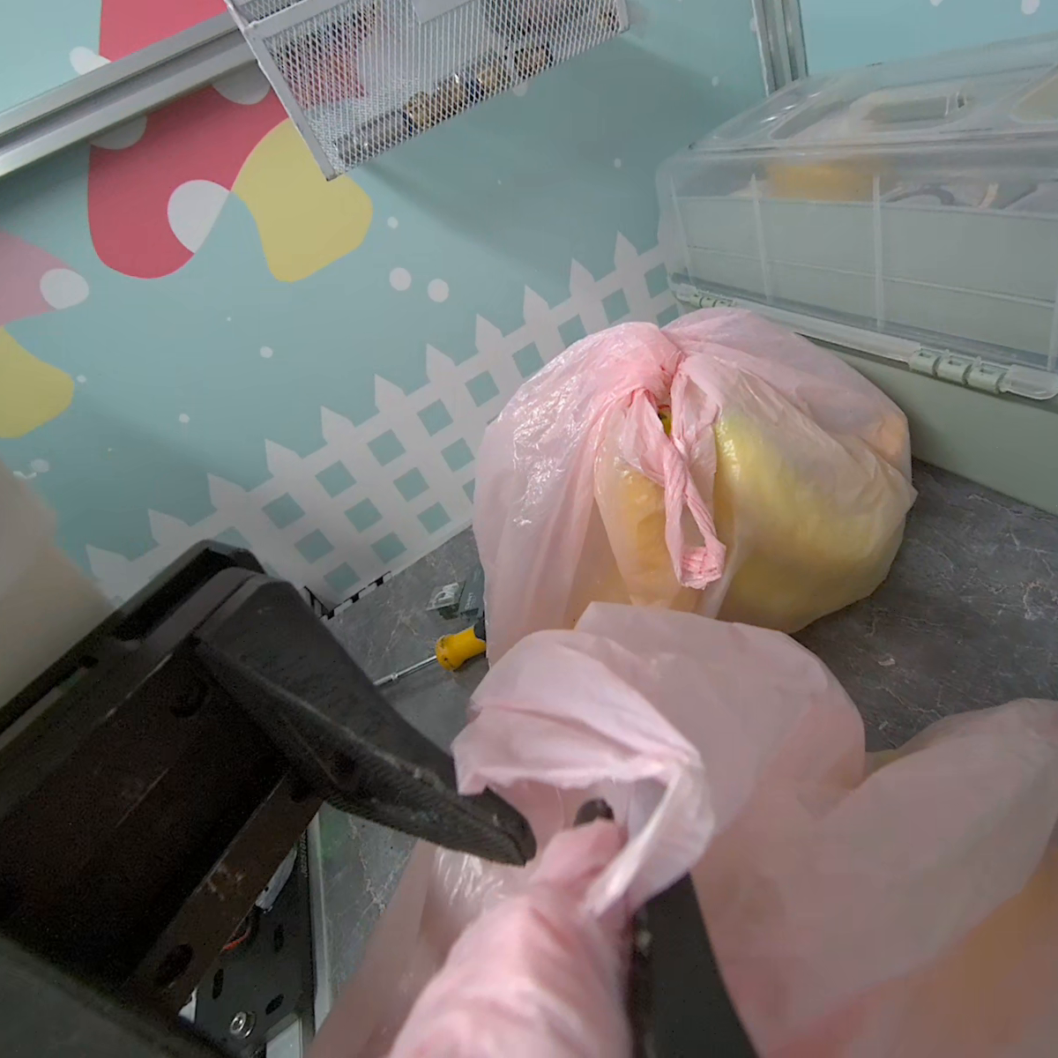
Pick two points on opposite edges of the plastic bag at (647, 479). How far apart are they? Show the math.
True size ~ 27.8 cm
Endpoints: (476, 496), (908, 455)
Size in pixels = sqrt((908 - 476)**2 + (496 - 455)**2) = 434 px
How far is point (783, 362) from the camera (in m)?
0.365
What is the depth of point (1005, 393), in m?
0.353
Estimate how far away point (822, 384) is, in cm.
36.7
